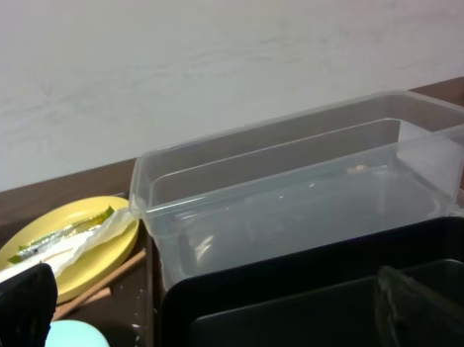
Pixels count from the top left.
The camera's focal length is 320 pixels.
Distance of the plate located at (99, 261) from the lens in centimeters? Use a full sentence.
In this image, the depth of the plate located at (99, 261) is roughly 36.5 centimeters.
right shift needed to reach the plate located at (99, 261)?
No
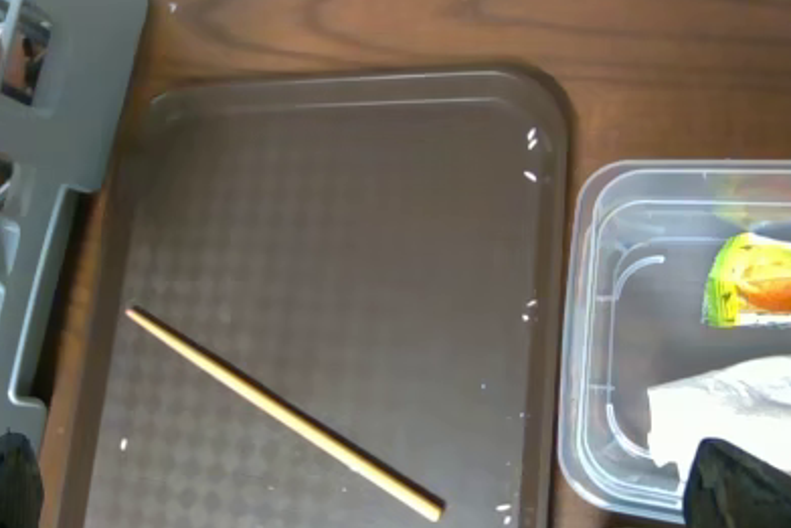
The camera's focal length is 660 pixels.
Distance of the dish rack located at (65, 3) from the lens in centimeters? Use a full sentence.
In this image, the depth of the dish rack is roughly 42.3 centimeters.
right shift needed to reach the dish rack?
No
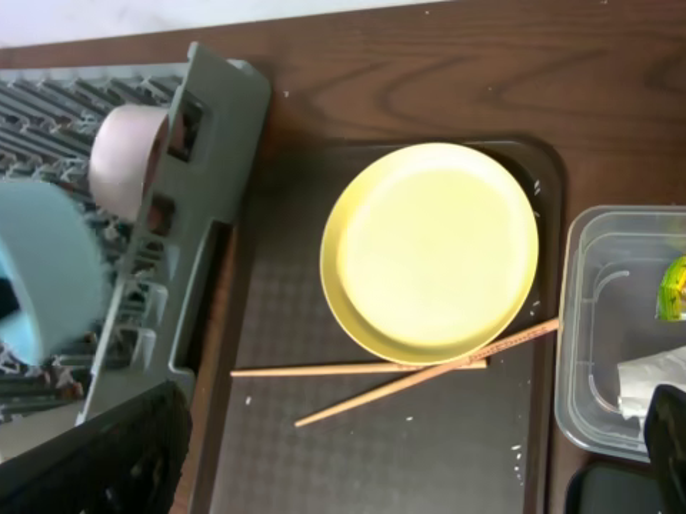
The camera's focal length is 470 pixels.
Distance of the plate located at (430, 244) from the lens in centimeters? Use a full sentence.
In this image, the depth of the plate is roughly 39.5 centimeters.
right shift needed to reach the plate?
Yes
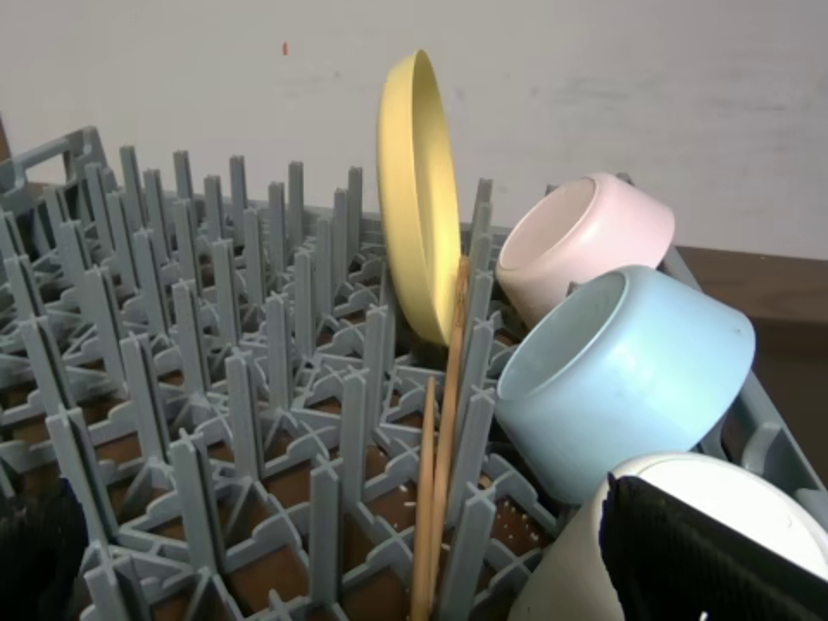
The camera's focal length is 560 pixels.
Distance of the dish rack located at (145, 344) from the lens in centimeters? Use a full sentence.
In this image, the depth of the dish rack is roughly 26.0 centimeters.
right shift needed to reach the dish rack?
No
